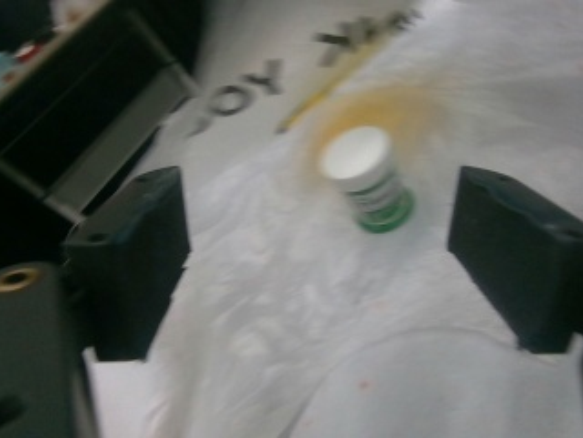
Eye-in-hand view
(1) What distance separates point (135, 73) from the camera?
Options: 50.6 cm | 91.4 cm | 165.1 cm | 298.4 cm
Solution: 165.1 cm
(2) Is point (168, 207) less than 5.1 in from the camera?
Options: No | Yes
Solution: Yes
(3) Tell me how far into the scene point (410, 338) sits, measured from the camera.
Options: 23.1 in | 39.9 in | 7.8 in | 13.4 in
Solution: 7.8 in
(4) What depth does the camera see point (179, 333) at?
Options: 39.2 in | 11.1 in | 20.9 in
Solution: 11.1 in
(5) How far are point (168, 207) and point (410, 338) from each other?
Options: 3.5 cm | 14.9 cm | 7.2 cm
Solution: 14.9 cm
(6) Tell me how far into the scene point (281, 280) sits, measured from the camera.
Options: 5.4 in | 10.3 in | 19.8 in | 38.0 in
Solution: 10.3 in
